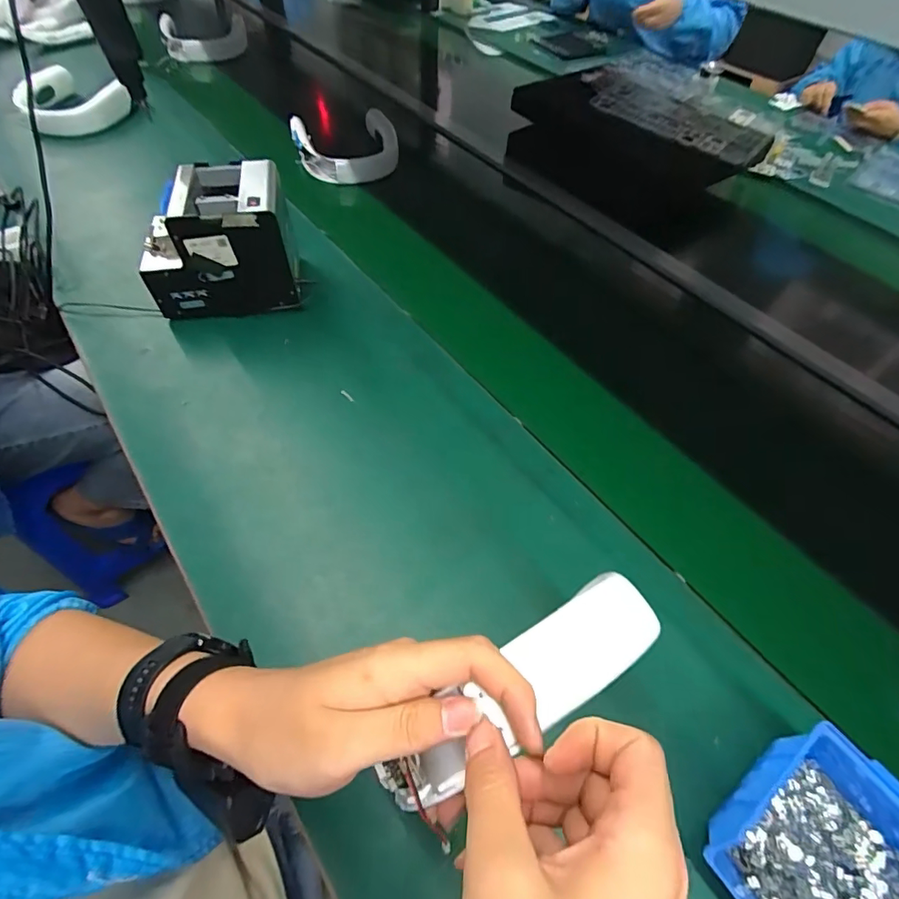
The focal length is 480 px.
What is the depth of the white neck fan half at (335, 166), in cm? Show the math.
Edges: (292, 141), (398, 141)
Real size: about 19.8 cm
Size in pixels = 398 - 292 = 106 px
Depth = focal length * real size / size in pixels = 480 * 19.8 / 106 = 89.7 cm
